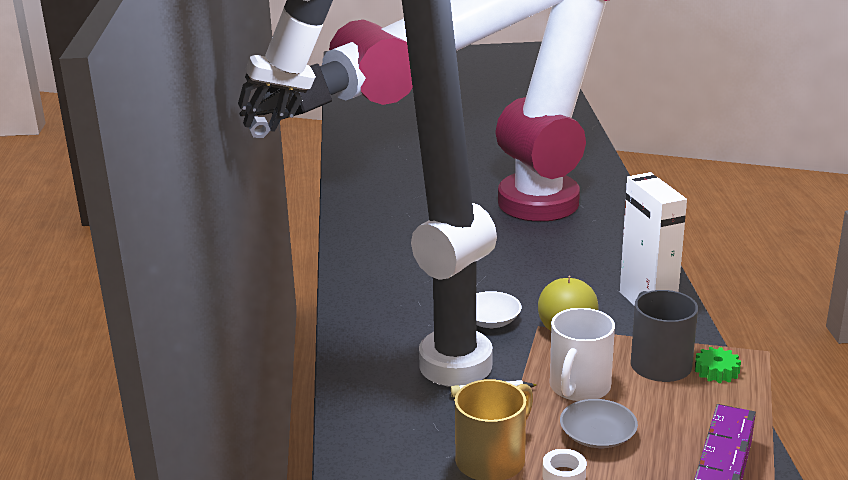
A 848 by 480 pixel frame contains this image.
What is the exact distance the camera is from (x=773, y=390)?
259.5 centimetres

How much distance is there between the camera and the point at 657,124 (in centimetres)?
376.9

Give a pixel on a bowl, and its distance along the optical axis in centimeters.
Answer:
(496, 309), 157.4 centimeters

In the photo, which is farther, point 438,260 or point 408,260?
point 408,260

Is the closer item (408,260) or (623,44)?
(408,260)

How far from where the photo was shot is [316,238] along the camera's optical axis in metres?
3.329

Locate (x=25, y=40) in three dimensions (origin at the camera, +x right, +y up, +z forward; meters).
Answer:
(-1.417, 0.710, 4.005)

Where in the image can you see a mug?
[491, 439]

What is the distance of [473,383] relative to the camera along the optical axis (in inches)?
50.42

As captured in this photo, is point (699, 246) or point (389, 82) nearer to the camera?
point (389, 82)

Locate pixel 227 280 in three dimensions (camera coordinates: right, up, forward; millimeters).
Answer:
(-269, -55, 1543)

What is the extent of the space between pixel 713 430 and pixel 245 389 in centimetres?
73.0

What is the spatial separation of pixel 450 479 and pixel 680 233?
473 millimetres

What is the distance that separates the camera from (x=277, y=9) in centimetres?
402.8

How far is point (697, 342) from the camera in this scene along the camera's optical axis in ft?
4.907

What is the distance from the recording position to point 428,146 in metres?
1.302

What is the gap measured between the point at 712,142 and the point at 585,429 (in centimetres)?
258.6

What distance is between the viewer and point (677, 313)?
4.753 feet

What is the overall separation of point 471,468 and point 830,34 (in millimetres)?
2663
